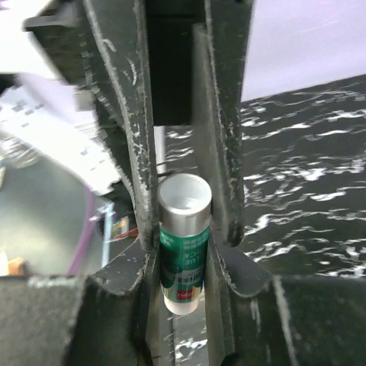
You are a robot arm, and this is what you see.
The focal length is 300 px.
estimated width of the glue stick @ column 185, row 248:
17 mm
